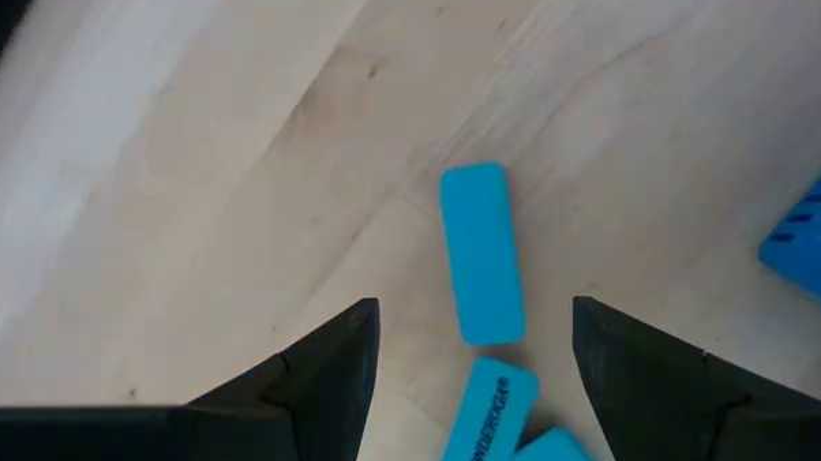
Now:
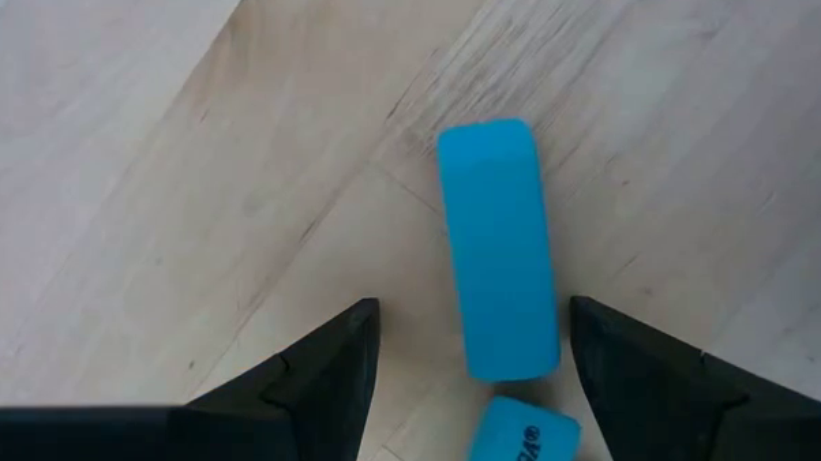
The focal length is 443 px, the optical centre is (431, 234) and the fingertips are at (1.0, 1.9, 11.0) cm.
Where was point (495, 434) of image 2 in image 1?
[479, 384]
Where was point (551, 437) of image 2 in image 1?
[517, 385]
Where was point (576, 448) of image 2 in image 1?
[536, 395]
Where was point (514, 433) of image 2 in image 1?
[491, 381]
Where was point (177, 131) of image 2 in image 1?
[268, 170]
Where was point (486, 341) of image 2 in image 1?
[470, 316]
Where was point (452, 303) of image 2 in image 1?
[449, 291]
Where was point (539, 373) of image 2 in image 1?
[511, 339]
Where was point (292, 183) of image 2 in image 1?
[343, 206]
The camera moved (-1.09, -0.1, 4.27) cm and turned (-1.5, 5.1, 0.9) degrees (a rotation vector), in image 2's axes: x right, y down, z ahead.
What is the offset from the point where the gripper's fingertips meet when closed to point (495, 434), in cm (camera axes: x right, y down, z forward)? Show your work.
Same point in image 1: (479, 384)
Lens distortion: small
With the camera's turn undone = (479, 384) rotated by (1.5, -5.1, -0.9) degrees = (441, 370)
Disparity in y = 370 - 434 = -64 px
Pixels from centre = 370 - 234 = 136 px
Depth = (focal length × move down - pixels from centre × move ahead) / disparity = (443 × (-0.1) - 136 × 4.27) / (-64) = (-44.3 - 580.72) / (-64) = -625.02 / (-64) = 9.8 cm
Right of the camera = (x - centre x) × depth / focal length = (495 - 431) × 9.8 / 443 = 1.4 cm
Down from the camera = (y - centre y) × depth / focal length = (434 - 234) × 9.8 / 443 = 4.4 cm
Offset = (right, down, depth) - fingertips = (1.4, 4.4, 9.8) - (1.0, 1.9, 11.0) = (0.4, 2.5, -1.2) cm
Is that point where the fingertips would close? no
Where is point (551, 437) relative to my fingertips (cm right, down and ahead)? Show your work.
Same point in image 1: (517, 385)
Lens distortion: small
With the camera's turn undone = (517, 385) rotated by (1.5, -5.1, -0.9) degrees = (478, 369)
Disparity in x = 478 - 551 = -73 px
Pixels from centre = 478 - 431 = 47 px
Depth = (focal length × move right - pixels from centre × move ahead) / disparity = (443 × (-1.09) - 47 × 4.27) / (-73) = (-482.87 - 200.69) / (-73) = -683.56 / (-73) = 9.4 cm
Right of the camera = (x - centre x) × depth / focal length = (551 - 431) × 9.4 / 443 = 2.5 cm
Down from the camera = (y - centre y) × depth / focal length = (437 - 234) × 9.4 / 443 = 4.3 cm
Offset = (right, down, depth) - fingertips = (2.5, 4.3, 9.4) - (1.0, 1.9, 11.0) = (1.5, 2.4, -1.6) cm
Is that point where the fingertips would close? maybe
